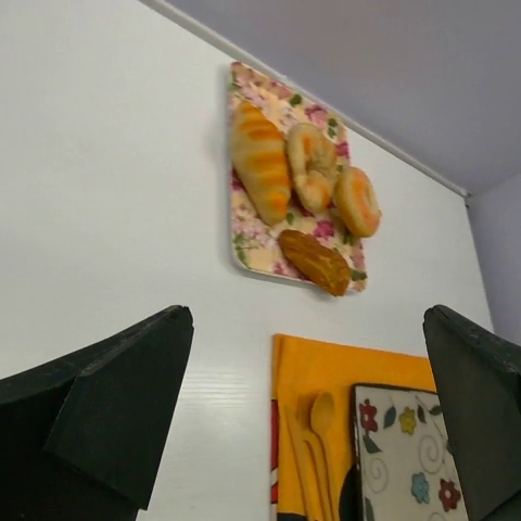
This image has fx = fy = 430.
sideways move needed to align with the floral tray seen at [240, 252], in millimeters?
left 86

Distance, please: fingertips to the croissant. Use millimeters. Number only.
358

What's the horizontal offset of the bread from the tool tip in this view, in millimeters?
right 50

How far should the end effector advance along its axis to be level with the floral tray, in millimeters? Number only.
226

